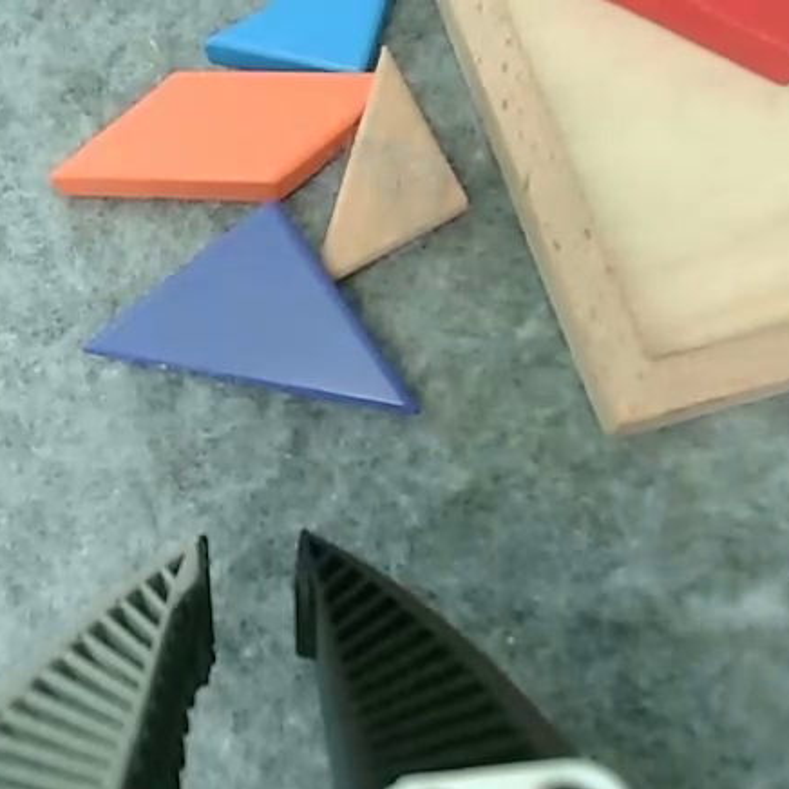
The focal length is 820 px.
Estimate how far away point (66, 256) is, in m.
0.177
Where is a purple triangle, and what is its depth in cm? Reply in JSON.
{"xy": [261, 317], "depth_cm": 15.5}
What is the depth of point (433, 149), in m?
0.159
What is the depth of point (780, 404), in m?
0.146
